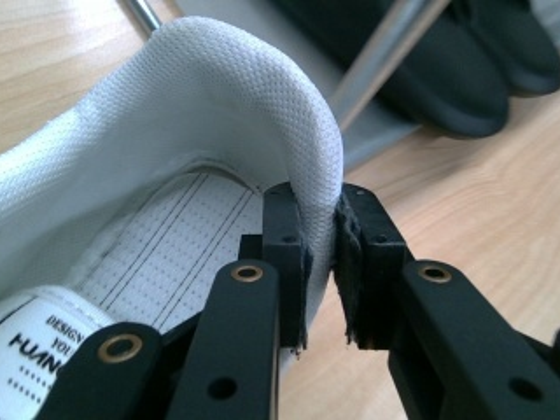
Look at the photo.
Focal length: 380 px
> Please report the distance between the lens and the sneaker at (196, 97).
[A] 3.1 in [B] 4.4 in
[B]
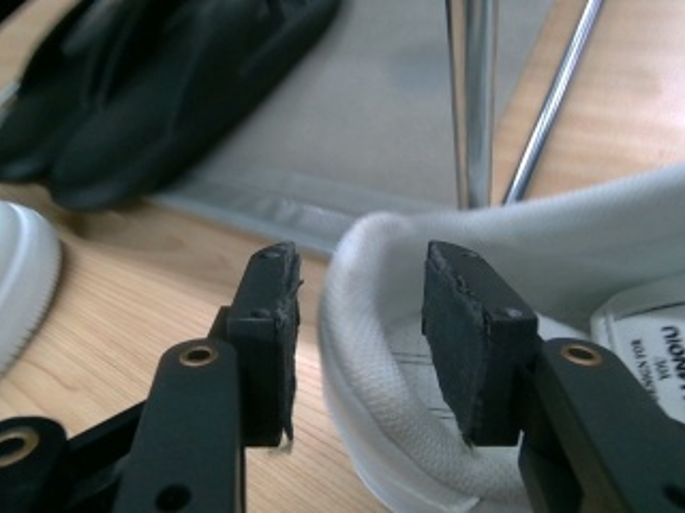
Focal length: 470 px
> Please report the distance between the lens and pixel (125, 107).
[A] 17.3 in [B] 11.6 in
[B]
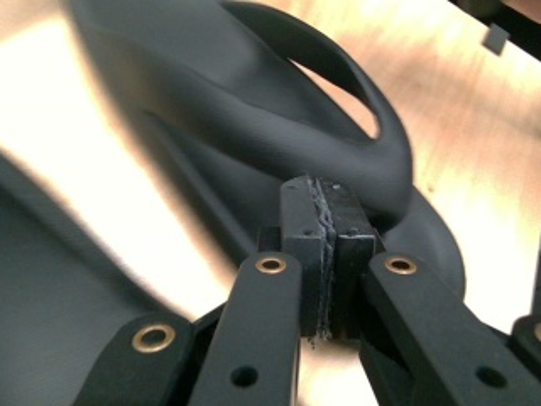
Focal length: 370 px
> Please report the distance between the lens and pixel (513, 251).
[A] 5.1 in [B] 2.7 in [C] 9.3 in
[C]
